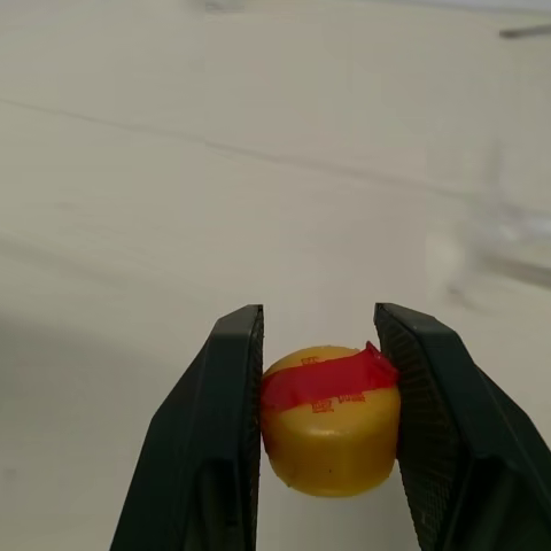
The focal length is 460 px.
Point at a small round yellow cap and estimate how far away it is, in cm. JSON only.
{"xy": [326, 419], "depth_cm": 7.3}
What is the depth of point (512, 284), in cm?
21.0
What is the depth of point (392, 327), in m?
0.09
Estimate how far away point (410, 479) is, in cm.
7.7
